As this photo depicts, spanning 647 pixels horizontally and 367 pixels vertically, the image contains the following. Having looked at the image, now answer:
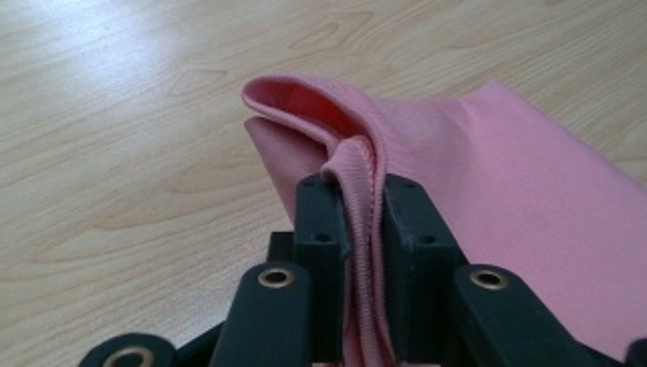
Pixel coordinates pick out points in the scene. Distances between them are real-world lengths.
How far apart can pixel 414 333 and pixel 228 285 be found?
0.091m

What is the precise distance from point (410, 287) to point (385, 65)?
6.94 inches

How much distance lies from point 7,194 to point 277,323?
0.523ft

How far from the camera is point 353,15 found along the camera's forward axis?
0.846 ft

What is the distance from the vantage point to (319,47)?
23.7 centimetres

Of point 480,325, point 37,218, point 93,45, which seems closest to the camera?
point 480,325

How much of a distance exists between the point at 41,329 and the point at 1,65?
0.469 ft

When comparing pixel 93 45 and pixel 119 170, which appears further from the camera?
pixel 93 45

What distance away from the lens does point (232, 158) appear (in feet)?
0.614

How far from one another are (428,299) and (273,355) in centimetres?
3.3

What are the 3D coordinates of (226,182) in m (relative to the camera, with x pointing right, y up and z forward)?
(-0.040, 0.000, 0.179)

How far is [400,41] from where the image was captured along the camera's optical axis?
0.246 meters

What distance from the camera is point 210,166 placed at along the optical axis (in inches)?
7.24

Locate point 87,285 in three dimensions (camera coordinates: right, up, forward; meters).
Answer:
(-0.081, -0.035, 0.149)

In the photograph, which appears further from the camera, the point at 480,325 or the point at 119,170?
the point at 119,170

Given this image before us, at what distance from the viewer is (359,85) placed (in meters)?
0.220

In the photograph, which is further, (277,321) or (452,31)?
(452,31)

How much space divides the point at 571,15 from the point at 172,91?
246 millimetres

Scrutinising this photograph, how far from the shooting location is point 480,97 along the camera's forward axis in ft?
0.711

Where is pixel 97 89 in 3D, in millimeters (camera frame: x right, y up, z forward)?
(-107, 44, 205)

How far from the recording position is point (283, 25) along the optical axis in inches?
9.71

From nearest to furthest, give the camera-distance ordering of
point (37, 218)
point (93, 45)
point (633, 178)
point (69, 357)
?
point (69, 357) → point (37, 218) → point (633, 178) → point (93, 45)

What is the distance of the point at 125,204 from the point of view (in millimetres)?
170
